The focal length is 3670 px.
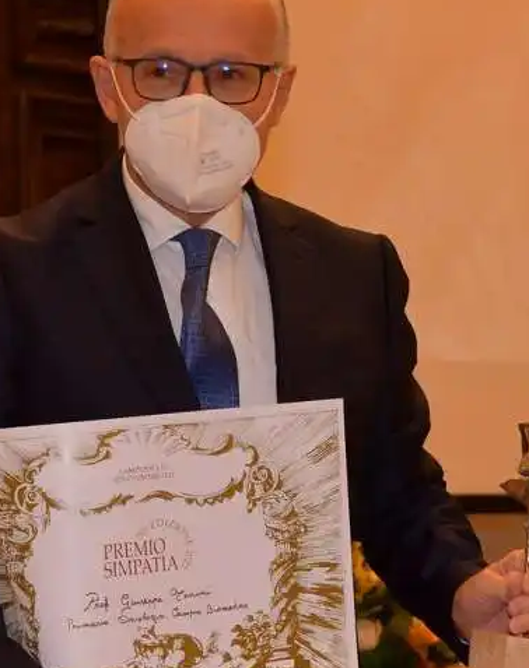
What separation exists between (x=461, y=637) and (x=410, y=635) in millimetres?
3515

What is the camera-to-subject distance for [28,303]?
10.9 ft

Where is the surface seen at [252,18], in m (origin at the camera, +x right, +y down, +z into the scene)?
(-0.01, -0.30, 3.46)

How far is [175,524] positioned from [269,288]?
345 millimetres

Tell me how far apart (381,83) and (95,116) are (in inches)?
38.3

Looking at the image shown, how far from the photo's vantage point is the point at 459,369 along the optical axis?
402 inches

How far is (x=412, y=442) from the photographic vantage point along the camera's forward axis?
11.9 feet

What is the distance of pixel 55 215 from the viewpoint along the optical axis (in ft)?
11.4

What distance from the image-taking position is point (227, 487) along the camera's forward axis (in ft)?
10.7

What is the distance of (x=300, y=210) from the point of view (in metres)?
3.69

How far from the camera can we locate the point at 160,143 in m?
3.37

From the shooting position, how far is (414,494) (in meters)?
3.66

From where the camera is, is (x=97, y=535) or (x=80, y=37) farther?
(x=80, y=37)

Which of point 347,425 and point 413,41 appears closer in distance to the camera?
point 347,425

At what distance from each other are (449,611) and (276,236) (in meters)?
0.40

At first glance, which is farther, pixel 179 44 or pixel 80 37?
pixel 80 37

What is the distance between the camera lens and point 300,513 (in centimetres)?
331

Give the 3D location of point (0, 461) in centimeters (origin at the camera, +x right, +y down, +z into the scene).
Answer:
(-22, 11, 312)

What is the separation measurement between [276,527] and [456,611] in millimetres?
288

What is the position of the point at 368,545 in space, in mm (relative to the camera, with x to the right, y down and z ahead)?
(106, 216, 3741)

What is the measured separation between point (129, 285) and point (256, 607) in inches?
12.9
